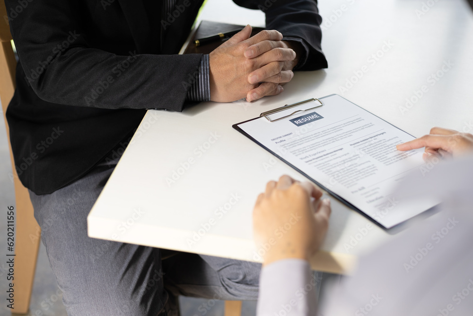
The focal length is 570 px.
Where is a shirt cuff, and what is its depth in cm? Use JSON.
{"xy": [201, 83], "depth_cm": 97.2}
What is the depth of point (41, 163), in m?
1.078
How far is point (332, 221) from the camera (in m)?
0.758
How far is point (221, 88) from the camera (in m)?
0.987
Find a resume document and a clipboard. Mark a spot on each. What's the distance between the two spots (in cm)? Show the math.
Resume document: pixel (344, 155), depth ≈ 85.8 cm
Clipboard: pixel (303, 109), depth ≈ 97.5 cm
Difference across the image ≈ 9.3 cm
Depth difference = 97.5 - 85.8 = 11.7 cm
Straight-line distance = √(difference across the image² + depth difference²) = √(9.3² + 11.7²) = 14.9 cm
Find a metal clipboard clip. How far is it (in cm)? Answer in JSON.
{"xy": [290, 107], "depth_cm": 98.6}
